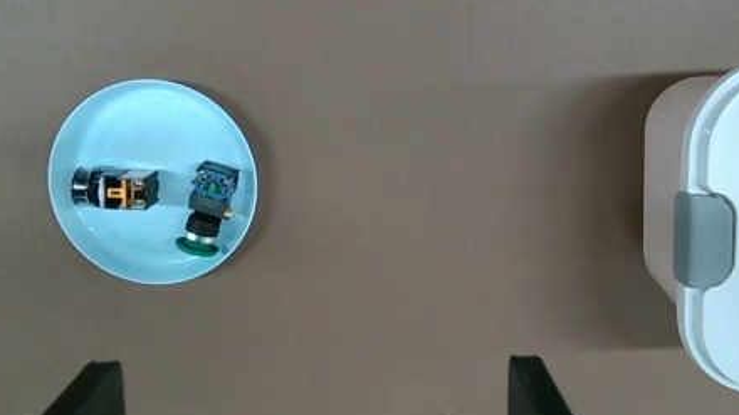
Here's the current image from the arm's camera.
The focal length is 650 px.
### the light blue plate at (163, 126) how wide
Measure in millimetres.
Roughly 183 mm

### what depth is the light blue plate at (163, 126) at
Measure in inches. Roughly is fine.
Roughly 23 in

